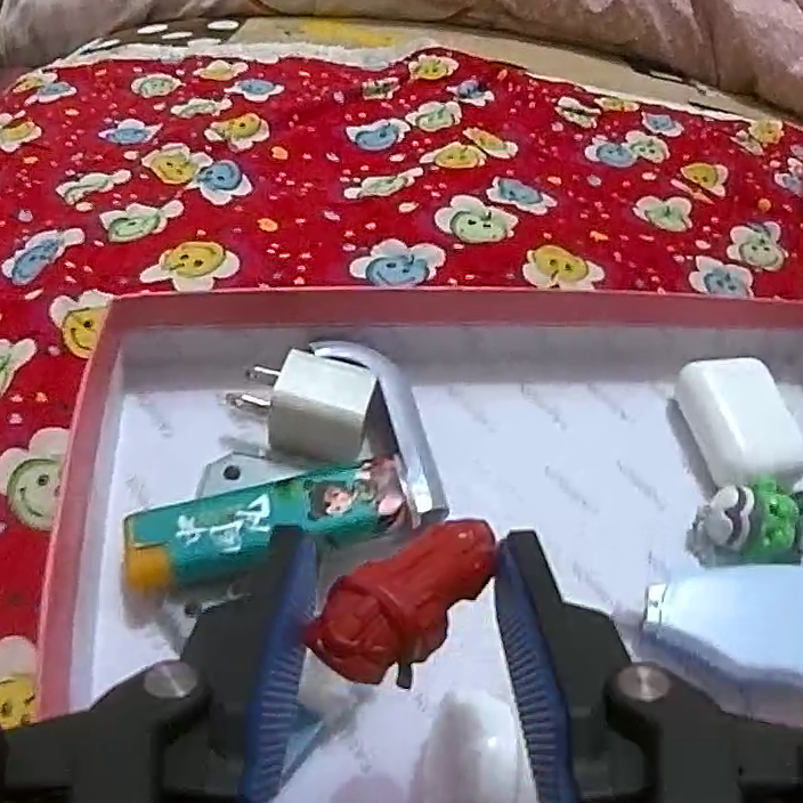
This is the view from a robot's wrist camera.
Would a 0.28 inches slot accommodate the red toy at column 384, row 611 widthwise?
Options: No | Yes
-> No
